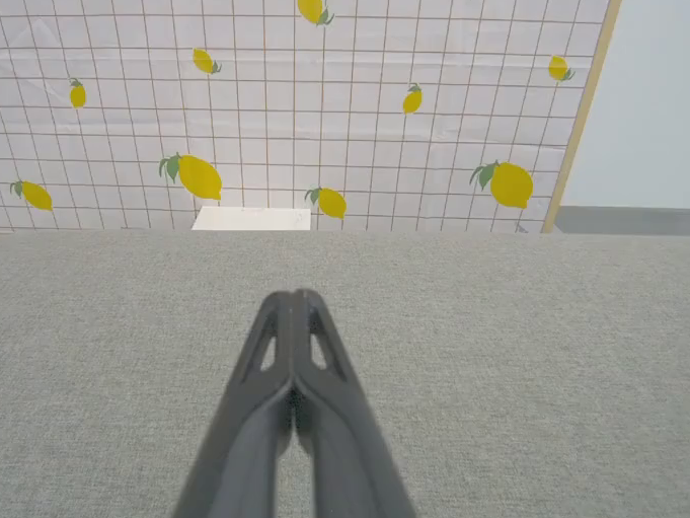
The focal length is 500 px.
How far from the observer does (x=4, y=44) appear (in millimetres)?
779

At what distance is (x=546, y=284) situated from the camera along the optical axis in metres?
0.394

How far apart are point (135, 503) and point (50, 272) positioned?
24.0cm

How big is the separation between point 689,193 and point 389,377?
3.949 feet

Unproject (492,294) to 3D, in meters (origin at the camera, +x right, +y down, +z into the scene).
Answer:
(0.107, 0.026, 0.377)

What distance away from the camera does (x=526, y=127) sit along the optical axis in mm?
925

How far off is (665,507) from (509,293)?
0.552ft

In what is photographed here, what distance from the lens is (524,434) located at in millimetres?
266

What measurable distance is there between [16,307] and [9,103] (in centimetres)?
70.4

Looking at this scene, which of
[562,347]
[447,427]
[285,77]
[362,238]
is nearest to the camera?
[447,427]

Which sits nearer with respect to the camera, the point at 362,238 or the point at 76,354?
the point at 76,354

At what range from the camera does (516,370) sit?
1.004 feet

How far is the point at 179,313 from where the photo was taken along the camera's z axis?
1.087ft

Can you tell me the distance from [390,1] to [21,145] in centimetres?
72.1

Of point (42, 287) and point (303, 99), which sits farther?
point (303, 99)

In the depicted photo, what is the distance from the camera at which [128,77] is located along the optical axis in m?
0.826

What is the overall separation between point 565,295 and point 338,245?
178mm

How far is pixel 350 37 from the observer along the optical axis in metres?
0.824

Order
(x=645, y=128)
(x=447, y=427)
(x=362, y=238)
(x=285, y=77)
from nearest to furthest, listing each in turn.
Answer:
(x=447, y=427)
(x=362, y=238)
(x=285, y=77)
(x=645, y=128)

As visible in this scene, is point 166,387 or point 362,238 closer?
point 166,387

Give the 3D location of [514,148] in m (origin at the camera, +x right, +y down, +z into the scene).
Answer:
(0.302, -0.201, 0.943)

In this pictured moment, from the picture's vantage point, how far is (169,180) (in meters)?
0.934

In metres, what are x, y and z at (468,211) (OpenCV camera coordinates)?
(0.238, -0.094, 1.008)
